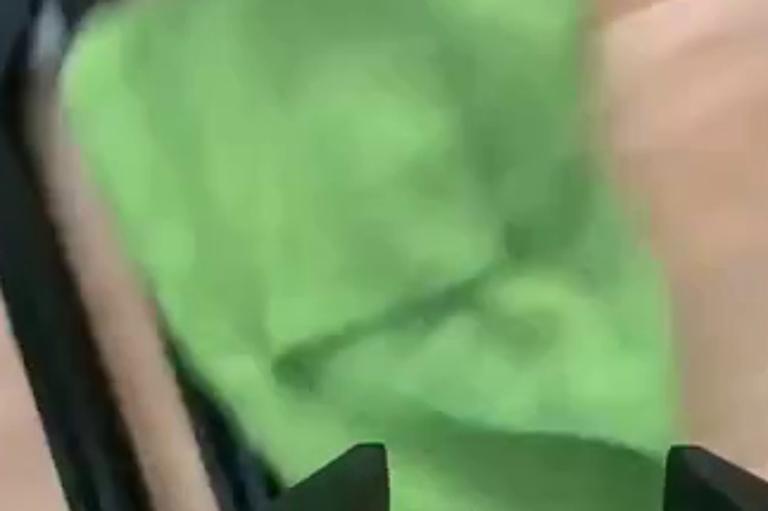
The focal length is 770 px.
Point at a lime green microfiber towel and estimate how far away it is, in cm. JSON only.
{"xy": [331, 105], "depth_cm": 25.5}
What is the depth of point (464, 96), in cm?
24.5
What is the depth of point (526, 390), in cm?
23.8
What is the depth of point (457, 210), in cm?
25.1
